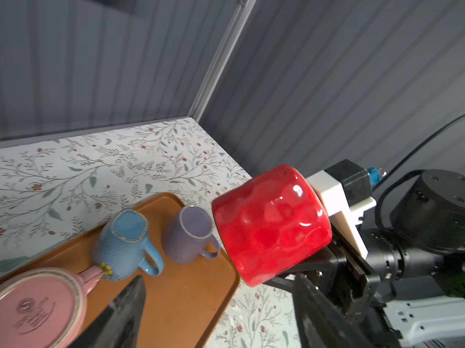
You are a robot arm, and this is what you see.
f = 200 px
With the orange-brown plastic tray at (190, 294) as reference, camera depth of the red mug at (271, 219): closer.
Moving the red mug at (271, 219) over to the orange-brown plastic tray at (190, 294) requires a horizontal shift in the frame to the left.
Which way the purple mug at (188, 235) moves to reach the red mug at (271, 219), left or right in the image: right.
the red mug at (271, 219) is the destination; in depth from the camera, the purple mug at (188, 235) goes closer
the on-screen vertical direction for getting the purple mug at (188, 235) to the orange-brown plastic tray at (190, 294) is down
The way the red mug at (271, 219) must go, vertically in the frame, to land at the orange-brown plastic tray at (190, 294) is down.
